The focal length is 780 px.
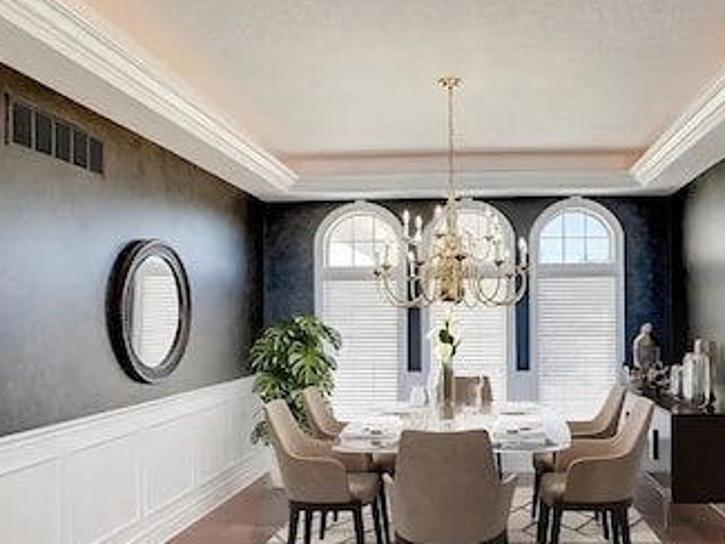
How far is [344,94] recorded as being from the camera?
5.20m

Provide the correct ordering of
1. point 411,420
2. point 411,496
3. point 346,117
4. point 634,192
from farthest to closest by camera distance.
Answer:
point 634,192 → point 346,117 → point 411,420 → point 411,496

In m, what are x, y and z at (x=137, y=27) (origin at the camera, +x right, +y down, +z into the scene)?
(-1.09, -1.20, 4.13)

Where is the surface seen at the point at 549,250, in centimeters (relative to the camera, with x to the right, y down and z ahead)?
(185, -21, 752)

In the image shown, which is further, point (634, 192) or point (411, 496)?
point (634, 192)

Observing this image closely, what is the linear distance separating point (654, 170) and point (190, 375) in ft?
13.2

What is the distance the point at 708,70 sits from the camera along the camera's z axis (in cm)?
447

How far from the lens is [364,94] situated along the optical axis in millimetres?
5190

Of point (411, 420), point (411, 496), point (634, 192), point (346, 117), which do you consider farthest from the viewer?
point (634, 192)

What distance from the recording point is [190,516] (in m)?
5.85

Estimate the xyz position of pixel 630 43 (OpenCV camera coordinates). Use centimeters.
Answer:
(144, -122, 410)

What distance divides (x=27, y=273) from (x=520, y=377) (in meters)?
4.73

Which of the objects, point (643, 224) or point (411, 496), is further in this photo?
point (643, 224)

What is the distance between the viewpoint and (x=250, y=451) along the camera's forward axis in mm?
7299

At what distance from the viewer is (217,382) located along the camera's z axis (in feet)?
21.7

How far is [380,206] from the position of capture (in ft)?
25.5

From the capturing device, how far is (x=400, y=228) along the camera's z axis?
773 cm

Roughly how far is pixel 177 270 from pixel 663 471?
164 inches

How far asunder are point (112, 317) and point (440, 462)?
2352 mm

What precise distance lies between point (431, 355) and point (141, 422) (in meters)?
3.12

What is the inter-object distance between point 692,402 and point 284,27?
12.8 ft

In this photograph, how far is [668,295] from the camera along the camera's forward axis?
7.26 metres
